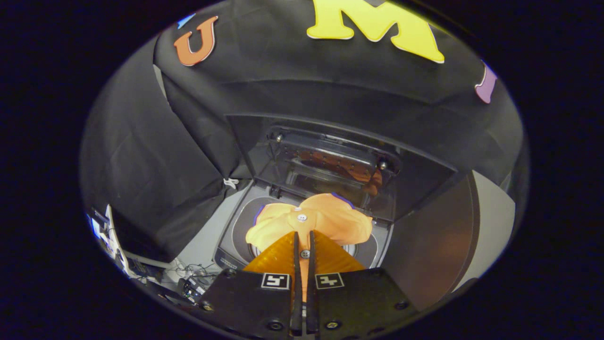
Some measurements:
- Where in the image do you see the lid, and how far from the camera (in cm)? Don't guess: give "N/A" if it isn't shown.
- <331, 165>, 22.2 cm
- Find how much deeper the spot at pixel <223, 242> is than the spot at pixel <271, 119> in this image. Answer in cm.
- 9.2 cm
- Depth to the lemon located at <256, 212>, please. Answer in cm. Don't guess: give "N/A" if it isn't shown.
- N/A
